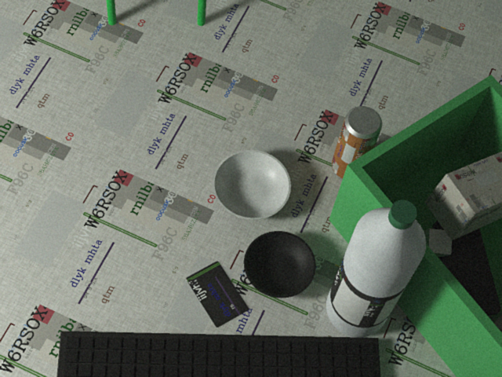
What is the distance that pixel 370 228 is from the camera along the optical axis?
1154 millimetres

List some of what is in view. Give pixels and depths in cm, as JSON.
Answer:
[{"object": "bottle", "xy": [376, 269], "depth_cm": 116.1}, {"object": "cube", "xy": [438, 242], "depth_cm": 134.6}]

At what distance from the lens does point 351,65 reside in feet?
5.168

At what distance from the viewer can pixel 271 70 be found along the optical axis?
1560 millimetres

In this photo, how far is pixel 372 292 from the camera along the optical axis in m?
1.219

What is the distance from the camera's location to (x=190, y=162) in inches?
58.00

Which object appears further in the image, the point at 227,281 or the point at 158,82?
the point at 158,82

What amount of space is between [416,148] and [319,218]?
0.579ft

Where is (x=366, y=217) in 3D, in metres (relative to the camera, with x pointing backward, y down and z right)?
(-1.178, 0.035, 0.139)

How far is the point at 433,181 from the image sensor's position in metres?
1.486

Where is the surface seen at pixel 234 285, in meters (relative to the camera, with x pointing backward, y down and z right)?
(-1.387, 0.137, -0.024)

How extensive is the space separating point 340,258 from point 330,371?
17.5 cm

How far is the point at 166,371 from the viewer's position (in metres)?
1.307

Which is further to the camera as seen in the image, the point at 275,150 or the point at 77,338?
the point at 275,150

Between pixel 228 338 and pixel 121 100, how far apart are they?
41.9cm

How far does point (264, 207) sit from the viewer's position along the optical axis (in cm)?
144.2

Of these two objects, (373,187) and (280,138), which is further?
(280,138)

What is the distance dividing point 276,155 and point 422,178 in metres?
0.224
